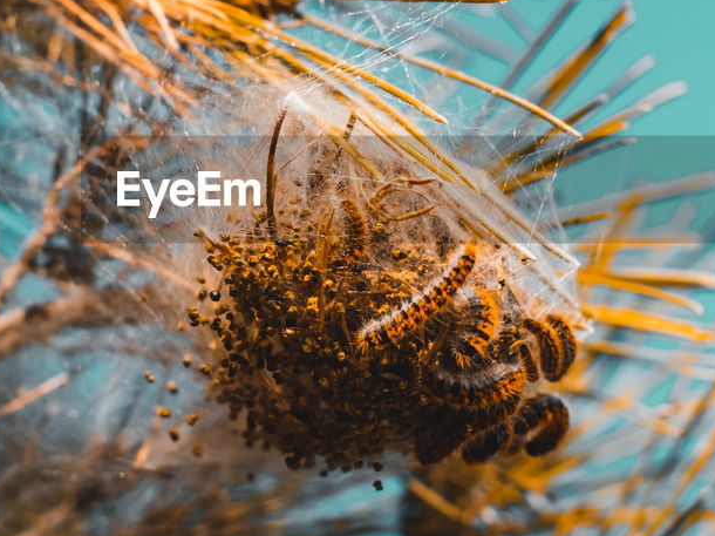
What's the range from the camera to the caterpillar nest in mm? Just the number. 181
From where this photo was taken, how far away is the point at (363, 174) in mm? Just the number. 192
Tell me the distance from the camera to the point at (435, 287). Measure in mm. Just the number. 182
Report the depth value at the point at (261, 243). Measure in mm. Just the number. 190
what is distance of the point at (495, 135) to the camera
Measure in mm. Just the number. 198
